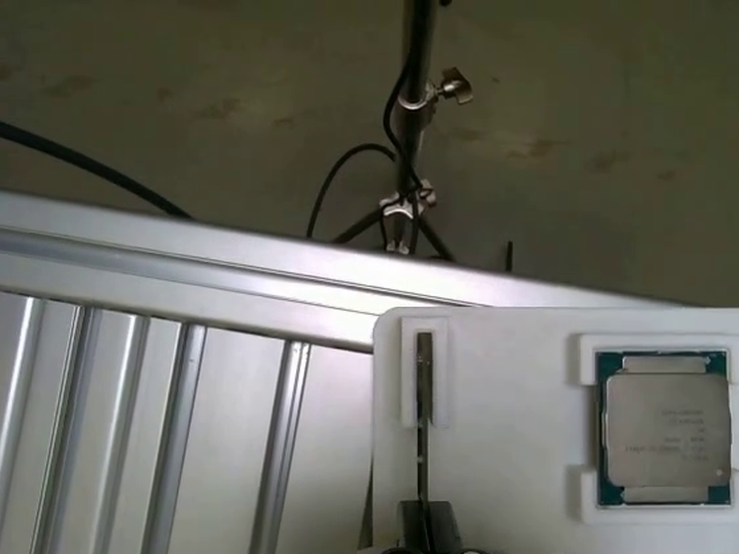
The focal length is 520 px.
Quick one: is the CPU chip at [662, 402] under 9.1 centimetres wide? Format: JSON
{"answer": true}
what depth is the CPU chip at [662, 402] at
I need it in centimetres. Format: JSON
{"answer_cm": 17.5}
